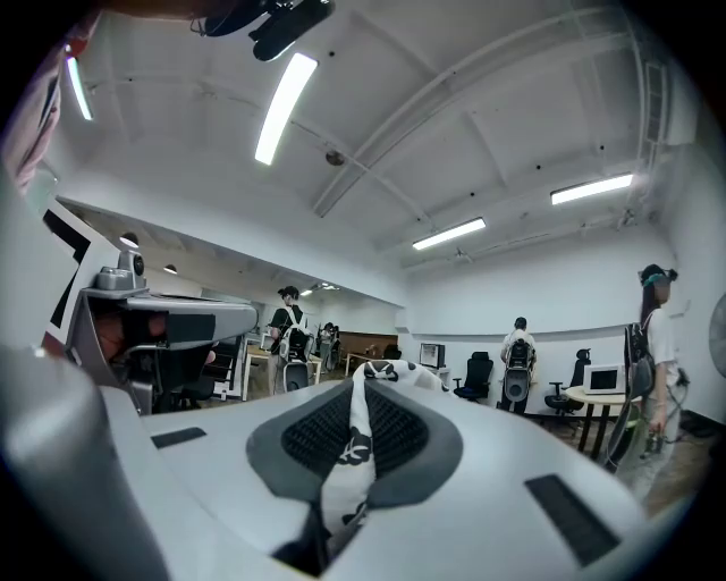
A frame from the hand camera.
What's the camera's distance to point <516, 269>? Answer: 2.411 m
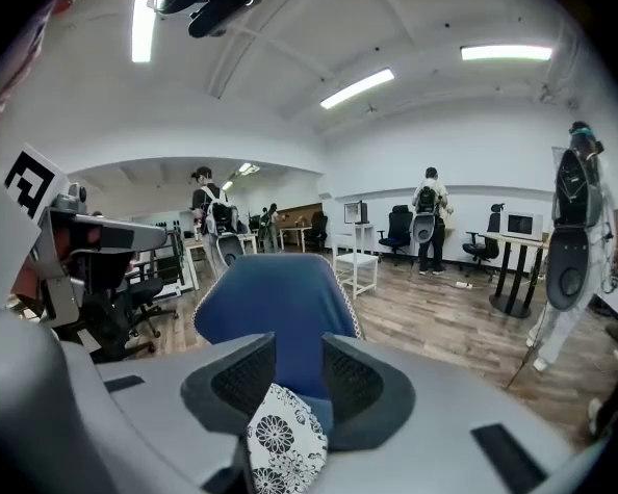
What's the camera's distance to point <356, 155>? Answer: 3.214 m
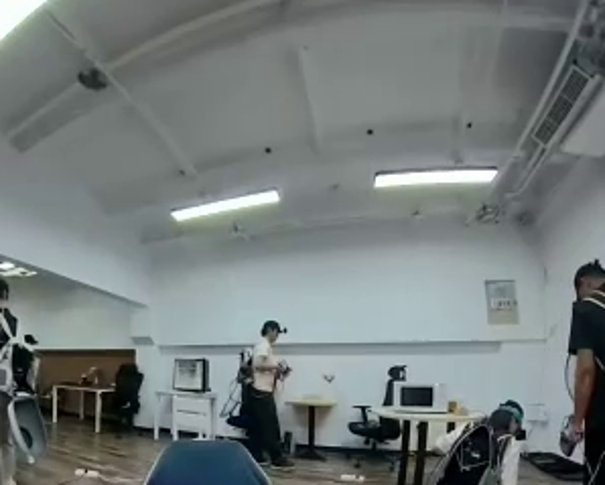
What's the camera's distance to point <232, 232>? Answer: 4.019 m
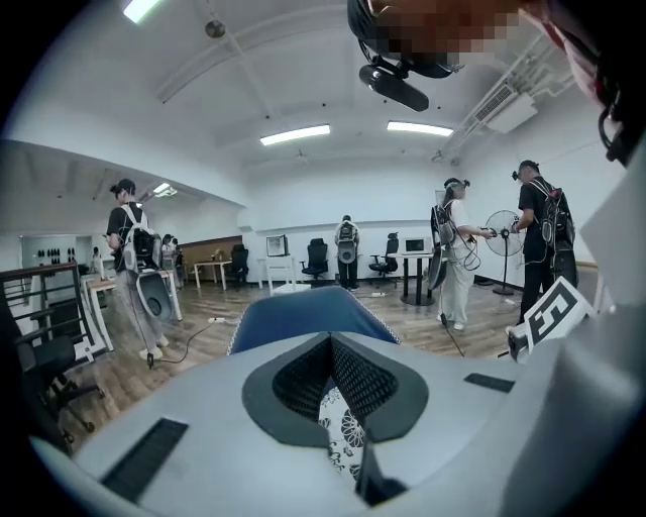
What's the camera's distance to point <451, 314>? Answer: 1.342 m
